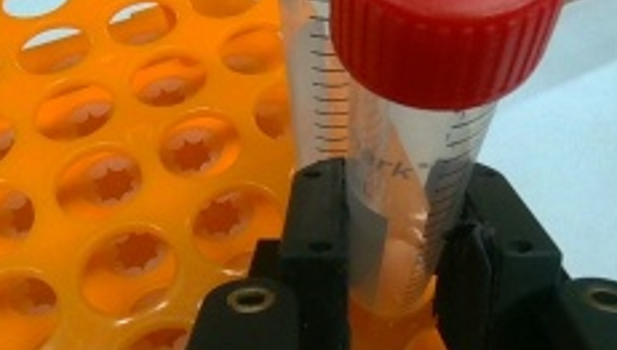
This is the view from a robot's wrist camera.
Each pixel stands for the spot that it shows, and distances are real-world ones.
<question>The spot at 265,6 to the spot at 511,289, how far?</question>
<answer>10.9 cm</answer>
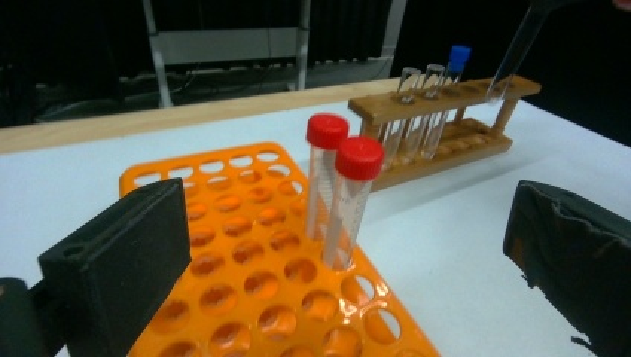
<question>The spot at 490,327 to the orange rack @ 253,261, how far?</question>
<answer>16.3 cm</answer>
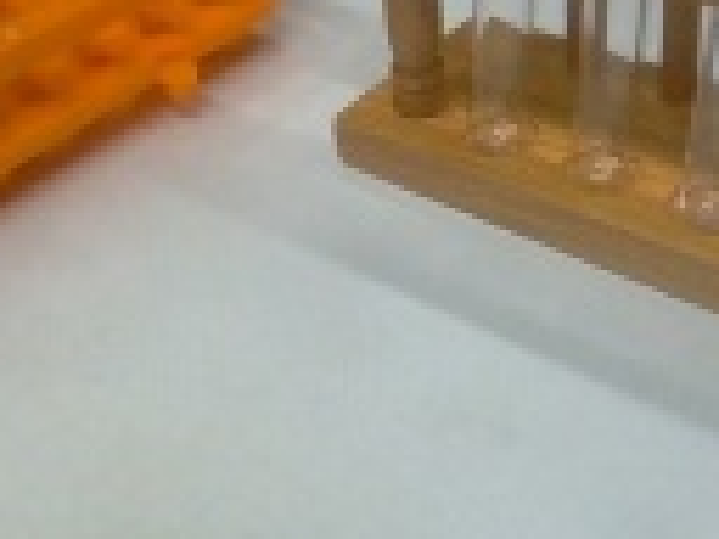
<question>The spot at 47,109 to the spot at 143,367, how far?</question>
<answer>9.4 cm</answer>
